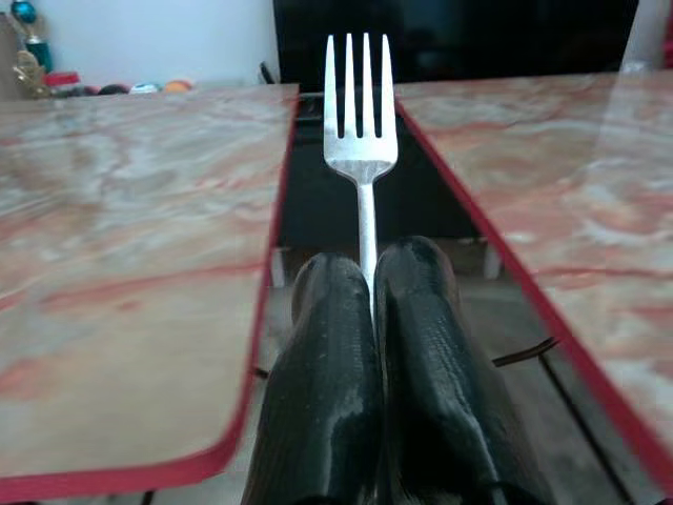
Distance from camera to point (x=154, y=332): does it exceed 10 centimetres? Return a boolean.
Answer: True
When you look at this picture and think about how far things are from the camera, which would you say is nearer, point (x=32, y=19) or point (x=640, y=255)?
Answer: Point (x=640, y=255).
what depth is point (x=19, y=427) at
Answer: 17.8 centimetres.
